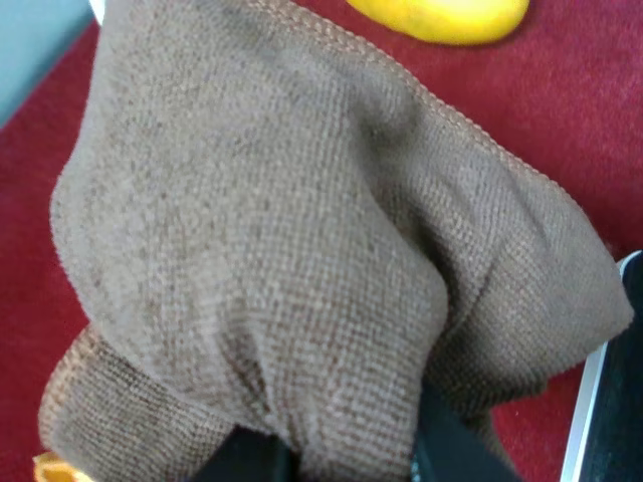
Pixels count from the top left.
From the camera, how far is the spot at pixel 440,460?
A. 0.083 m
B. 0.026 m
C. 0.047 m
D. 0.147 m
A. 0.083 m
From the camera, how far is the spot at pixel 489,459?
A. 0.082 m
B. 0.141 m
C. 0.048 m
A. 0.082 m
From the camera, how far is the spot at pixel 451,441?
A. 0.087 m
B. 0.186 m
A. 0.087 m
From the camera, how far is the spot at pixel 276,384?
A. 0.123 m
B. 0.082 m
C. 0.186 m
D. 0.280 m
B. 0.082 m
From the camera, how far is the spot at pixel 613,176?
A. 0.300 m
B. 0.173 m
A. 0.300 m
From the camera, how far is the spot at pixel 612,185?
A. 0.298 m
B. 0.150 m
A. 0.298 m
